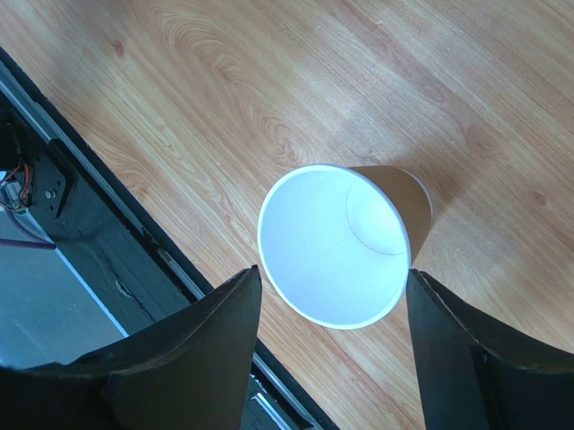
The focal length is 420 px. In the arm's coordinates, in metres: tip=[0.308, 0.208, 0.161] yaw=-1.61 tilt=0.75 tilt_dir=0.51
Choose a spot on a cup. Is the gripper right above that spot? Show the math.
Cup: pixel (346, 216)
Going straight down, the gripper lands at: (417, 214)
Gap right in the image: about -0.061 m
Gap up in the image: about -0.013 m
Image right, in the arm's axes = (cos(yaw), sin(yaw)) = (cos(-1.61), sin(-1.61)) = (-0.039, -0.999)
Image up, in the arm's axes = (-sin(yaw), cos(yaw)) = (0.999, -0.039)
Move = gap right * image right + gap up * image up = -0.061 * (-0.039, -0.999) + (-0.013) * (0.999, -0.039) = (-0.011, 0.061) m
Goal = tip + move = (0.308, 0.208) + (-0.011, 0.061) = (0.297, 0.269) m
Distance to move = sqrt((-0.011)^2 + 0.061^2) = 0.062 m
Lined up (within 0.02 m)? 0.062 >= 0.02, so no
